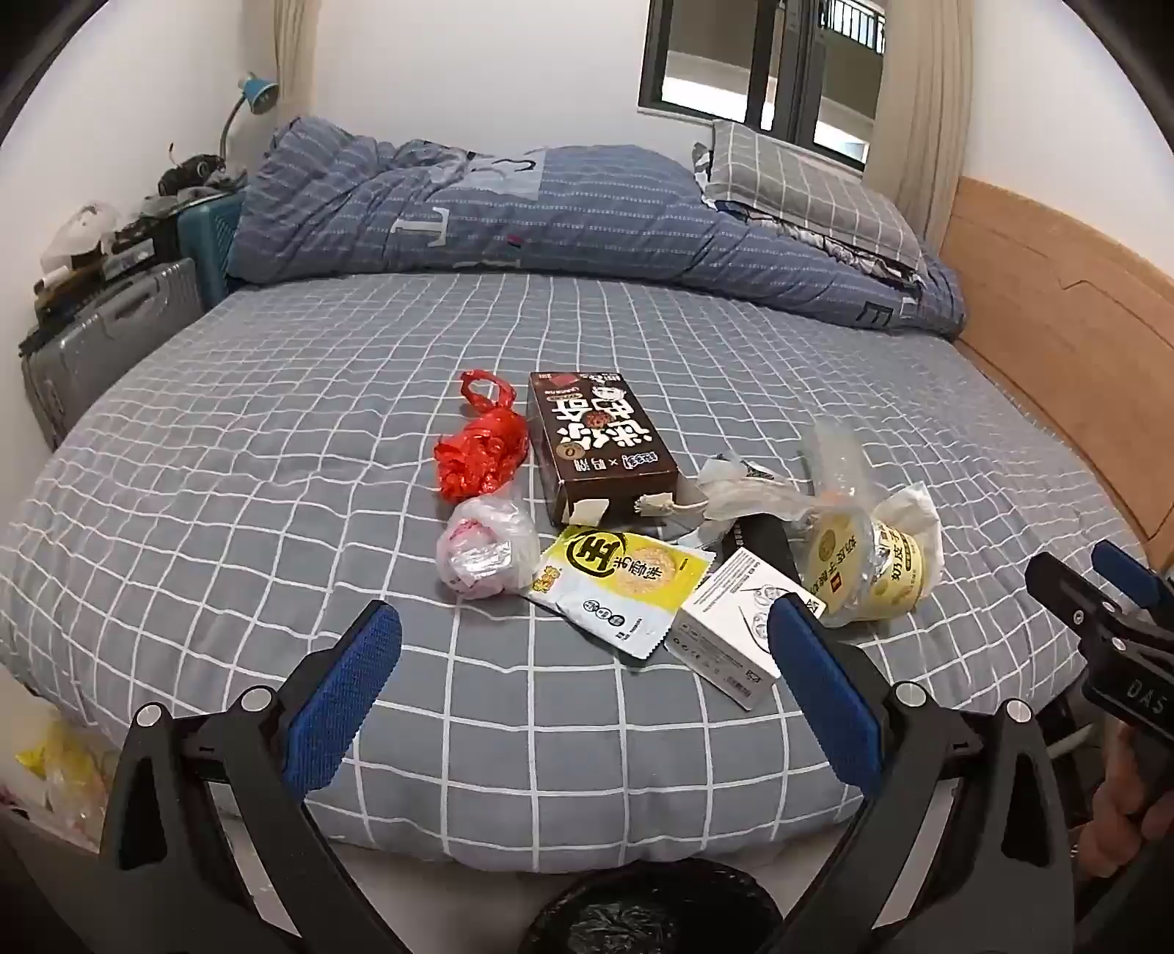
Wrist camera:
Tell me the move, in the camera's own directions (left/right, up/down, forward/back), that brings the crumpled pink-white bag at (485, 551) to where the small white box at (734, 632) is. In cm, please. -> right by 13.8, down by 4.2 and back by 2.7
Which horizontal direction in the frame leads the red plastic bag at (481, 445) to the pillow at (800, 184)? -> right
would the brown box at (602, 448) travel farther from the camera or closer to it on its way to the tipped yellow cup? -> closer
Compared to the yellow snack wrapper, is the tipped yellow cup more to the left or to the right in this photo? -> right
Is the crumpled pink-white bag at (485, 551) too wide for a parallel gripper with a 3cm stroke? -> yes
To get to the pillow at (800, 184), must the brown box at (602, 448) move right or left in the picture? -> right
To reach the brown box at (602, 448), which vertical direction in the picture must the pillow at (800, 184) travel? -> down
